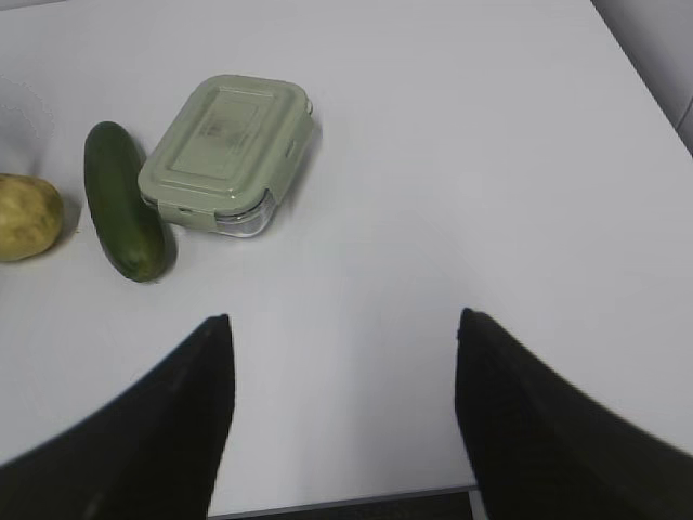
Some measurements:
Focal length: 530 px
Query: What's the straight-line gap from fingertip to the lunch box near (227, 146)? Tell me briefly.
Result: Close to 0.322 m.
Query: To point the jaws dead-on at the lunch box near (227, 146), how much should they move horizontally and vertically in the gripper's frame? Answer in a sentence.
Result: It's 0.084 m left and 0.032 m down in the gripper's frame.
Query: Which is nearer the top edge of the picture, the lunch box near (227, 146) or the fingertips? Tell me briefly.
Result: The lunch box near (227, 146) is closer to the top edge than the fingertips.
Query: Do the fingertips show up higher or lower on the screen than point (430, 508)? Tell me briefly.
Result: In the photo, the fingertips appear higher than point (430, 508).
